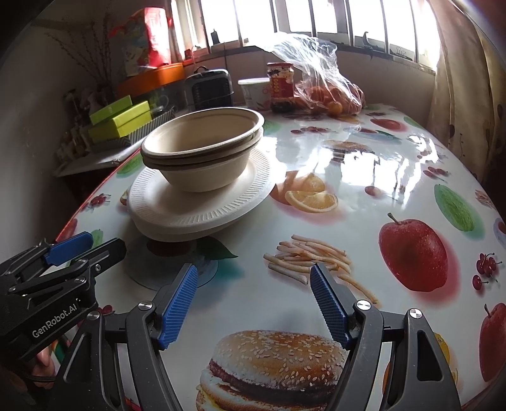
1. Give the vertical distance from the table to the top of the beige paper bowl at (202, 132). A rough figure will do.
3 in
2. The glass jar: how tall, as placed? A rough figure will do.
5 in
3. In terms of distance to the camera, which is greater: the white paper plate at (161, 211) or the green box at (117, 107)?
The green box
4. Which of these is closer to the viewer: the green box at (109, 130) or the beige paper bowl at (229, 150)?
The beige paper bowl
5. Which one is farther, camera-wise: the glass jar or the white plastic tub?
The white plastic tub
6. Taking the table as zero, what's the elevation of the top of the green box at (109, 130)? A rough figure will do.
4 in
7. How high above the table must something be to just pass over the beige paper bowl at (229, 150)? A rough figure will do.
3 in
